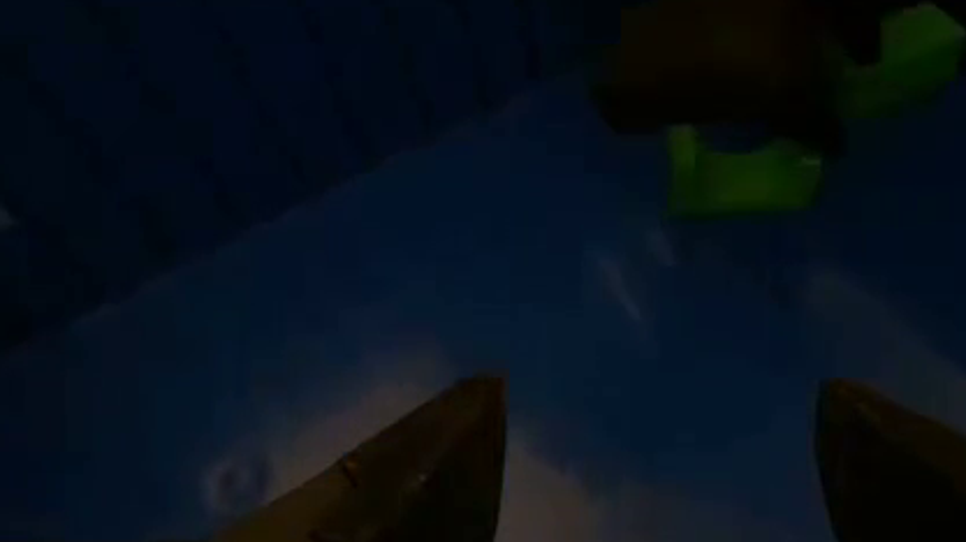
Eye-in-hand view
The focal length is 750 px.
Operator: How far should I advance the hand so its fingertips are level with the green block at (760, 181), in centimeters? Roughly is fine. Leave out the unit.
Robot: 22
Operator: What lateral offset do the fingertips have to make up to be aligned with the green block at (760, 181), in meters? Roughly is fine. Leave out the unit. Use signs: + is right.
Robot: 0.06
